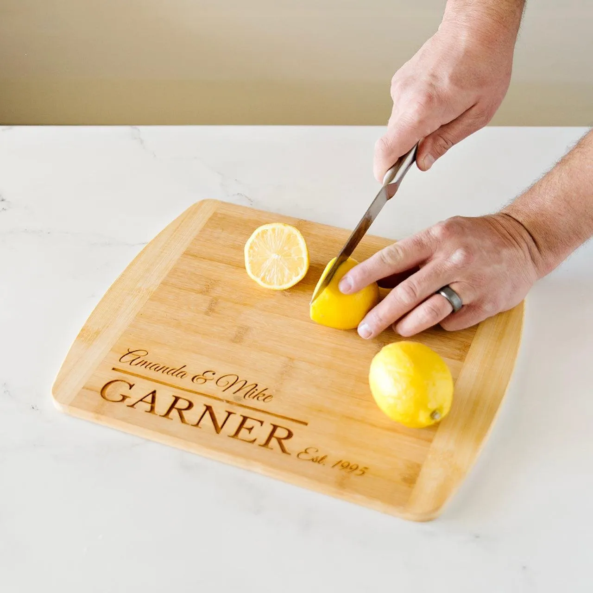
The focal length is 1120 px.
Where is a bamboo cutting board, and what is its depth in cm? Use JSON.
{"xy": [273, 371], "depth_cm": 89.2}
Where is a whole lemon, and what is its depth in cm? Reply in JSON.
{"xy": [411, 383], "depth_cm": 82.6}
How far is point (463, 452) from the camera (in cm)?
83.8
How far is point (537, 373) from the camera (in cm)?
91.2
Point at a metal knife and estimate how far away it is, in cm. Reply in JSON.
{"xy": [371, 213], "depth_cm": 94.8}
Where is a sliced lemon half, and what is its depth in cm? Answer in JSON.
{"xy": [276, 256], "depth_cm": 96.4}
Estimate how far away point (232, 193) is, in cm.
109.7
